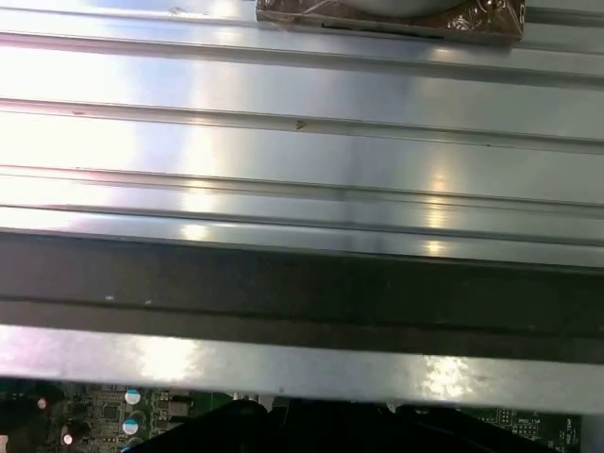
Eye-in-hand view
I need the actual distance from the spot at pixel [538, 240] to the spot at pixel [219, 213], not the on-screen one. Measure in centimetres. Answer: The straight-line distance between the spot at pixel [538, 240] and the spot at pixel [219, 213] is 20.2 centimeters.
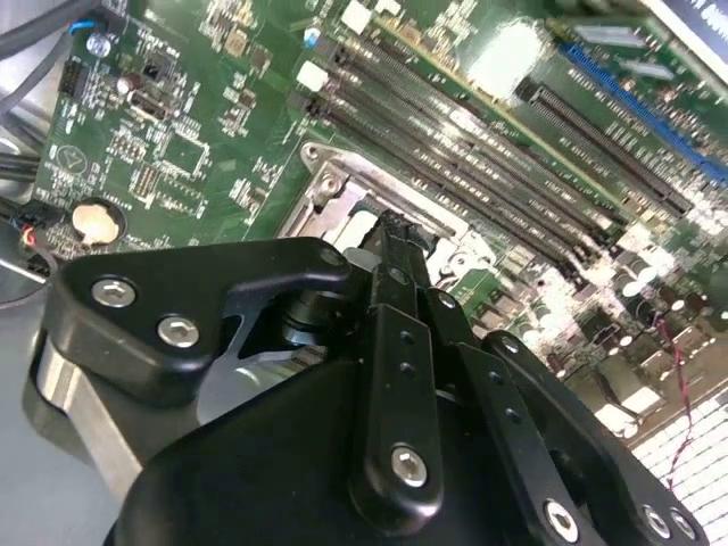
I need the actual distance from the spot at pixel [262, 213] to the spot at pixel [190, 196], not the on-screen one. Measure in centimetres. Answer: The straight-line distance between the spot at pixel [262, 213] and the spot at pixel [190, 196] is 3.2 centimeters.
